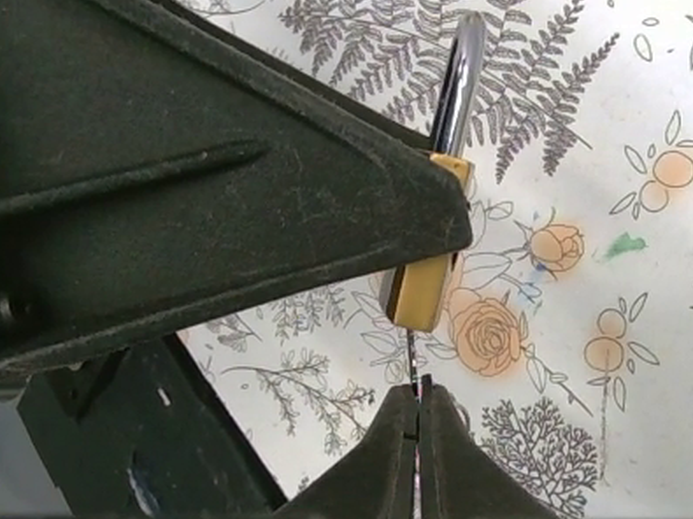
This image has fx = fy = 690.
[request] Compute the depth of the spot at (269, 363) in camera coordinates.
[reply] 30.3 centimeters
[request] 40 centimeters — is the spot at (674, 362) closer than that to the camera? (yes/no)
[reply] Yes
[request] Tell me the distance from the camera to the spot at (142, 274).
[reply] 11.5 centimeters
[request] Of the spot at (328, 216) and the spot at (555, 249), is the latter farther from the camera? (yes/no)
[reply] Yes
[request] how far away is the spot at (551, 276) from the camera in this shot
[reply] 22.4 centimeters
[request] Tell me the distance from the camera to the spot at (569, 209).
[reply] 22.3 centimeters
